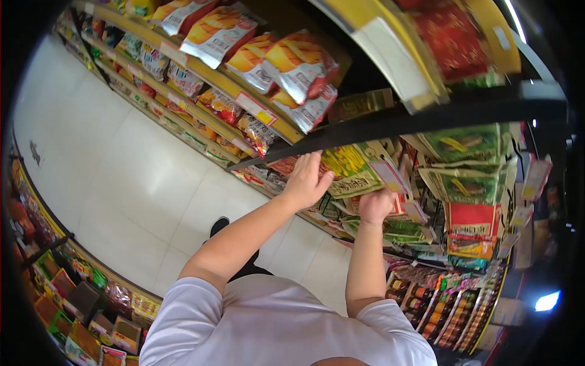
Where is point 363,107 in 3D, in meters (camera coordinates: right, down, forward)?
(0.162, -0.175, 0.391)

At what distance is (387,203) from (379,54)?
11.87 inches

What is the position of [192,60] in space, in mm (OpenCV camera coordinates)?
(-198, -240, 269)

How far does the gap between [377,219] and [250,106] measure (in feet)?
1.187

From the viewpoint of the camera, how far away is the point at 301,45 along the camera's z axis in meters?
0.235

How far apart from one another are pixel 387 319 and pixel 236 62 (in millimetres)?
545

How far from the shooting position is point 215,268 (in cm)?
28.2

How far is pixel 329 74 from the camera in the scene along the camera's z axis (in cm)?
27.3

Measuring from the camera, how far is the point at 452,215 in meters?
0.348

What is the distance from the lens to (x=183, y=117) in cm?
68.8

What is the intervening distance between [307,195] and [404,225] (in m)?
0.457

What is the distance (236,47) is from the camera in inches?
9.88

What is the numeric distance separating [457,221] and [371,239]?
0.255 meters

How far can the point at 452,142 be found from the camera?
0.193 metres

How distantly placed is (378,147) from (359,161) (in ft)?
0.189

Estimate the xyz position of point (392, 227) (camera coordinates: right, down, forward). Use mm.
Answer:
(375, 169, 630)

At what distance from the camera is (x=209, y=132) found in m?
0.725

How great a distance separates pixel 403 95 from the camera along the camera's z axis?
16.1 cm
